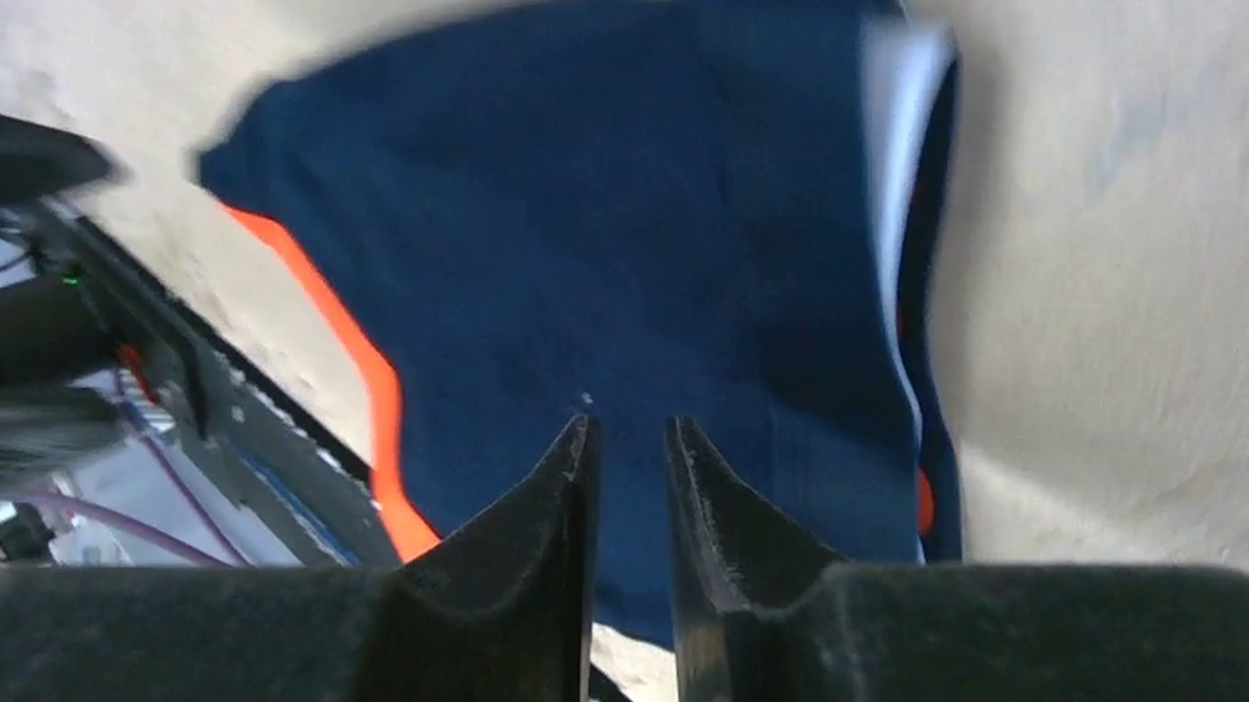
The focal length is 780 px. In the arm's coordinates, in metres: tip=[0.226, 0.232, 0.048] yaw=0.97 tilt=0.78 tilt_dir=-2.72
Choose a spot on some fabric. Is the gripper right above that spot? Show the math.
Fabric: at (566, 184)
Spot straight below the gripper: (723, 367)
Gap right in the picture: about -0.043 m
Gap up in the picture: about 0.033 m
Picture right, in the arm's axes = (cos(yaw), sin(yaw)) = (cos(0.97), sin(0.97)) = (0.565, 0.825)
Picture up, in the arm's axes = (-sin(yaw), cos(yaw)) = (-0.825, 0.565)
Move = gap right * picture right + gap up * picture up = -0.043 * (0.565, 0.825) + 0.033 * (-0.825, 0.565) = (-0.052, -0.017) m
Goal = tip + move = (0.226, 0.232) + (-0.052, -0.017) = (0.174, 0.215) m
Distance to move = sqrt((-0.052)^2 + (-0.017)^2) = 0.055 m
Lined up (within 0.02 m)? 0.055 >= 0.02, so no
